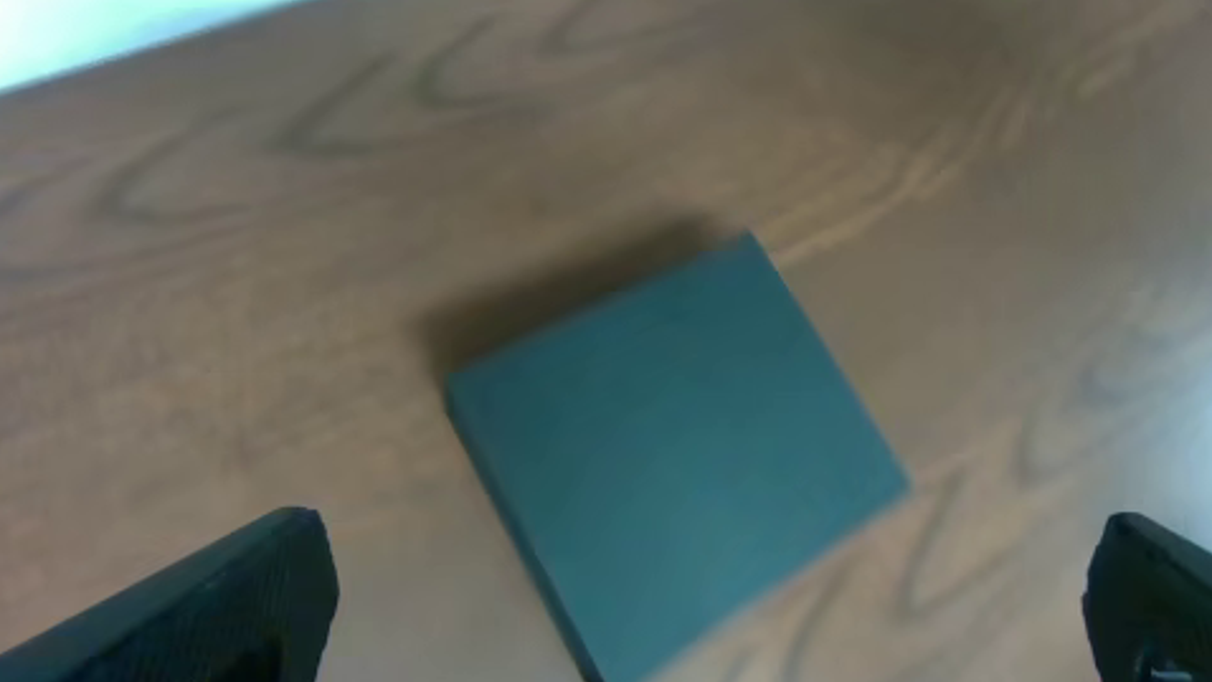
the container width estimate: 21 cm
